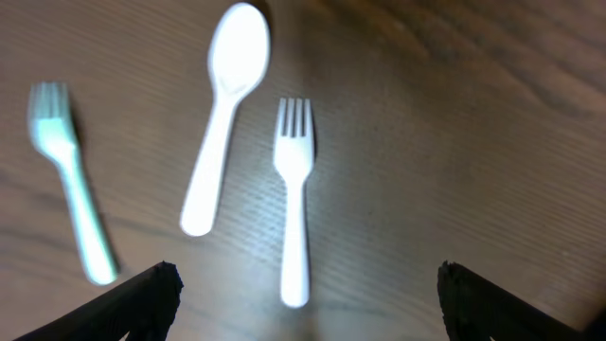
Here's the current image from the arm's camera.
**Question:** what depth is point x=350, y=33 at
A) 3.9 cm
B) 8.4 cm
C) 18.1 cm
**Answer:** C) 18.1 cm

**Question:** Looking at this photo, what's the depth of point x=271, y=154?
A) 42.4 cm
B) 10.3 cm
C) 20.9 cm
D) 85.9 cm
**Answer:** C) 20.9 cm

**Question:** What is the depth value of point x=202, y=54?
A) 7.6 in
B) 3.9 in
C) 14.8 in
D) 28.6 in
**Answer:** A) 7.6 in

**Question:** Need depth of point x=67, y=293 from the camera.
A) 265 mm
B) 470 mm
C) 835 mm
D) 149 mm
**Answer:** A) 265 mm

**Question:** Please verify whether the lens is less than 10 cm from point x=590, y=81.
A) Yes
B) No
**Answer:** B) No

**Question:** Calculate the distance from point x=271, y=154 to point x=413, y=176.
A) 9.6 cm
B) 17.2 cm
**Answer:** A) 9.6 cm

